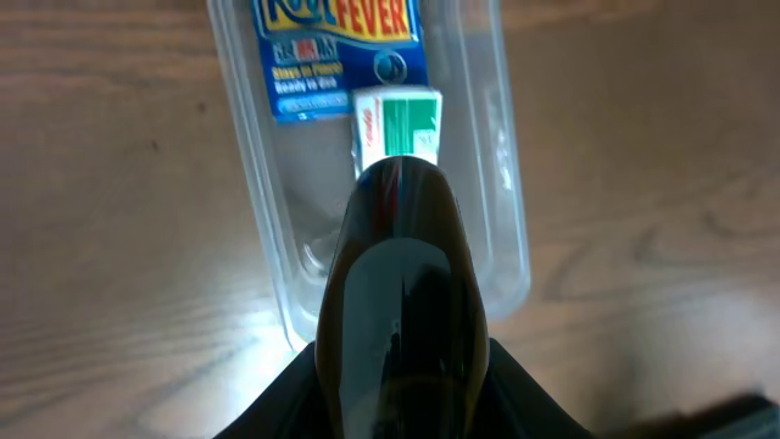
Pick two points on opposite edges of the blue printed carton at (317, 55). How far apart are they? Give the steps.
Real size ≈ 9.8 cm
Endpoints: (262, 62), (421, 44)
Size in pixels = √((421 - 262)² + (62 - 44)²) = 160 px
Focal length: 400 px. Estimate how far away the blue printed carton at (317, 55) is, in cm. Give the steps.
Depth = focal length × real size / size in pixels = 400 × 9.8 / 160 = 24.5 cm
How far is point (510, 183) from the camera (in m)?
0.311
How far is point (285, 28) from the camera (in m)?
0.230
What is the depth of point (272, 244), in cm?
27.6
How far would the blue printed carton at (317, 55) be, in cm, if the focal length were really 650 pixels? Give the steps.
Depth = focal length × real size / size in pixels = 650 × 9.8 / 160 = 39.8 cm
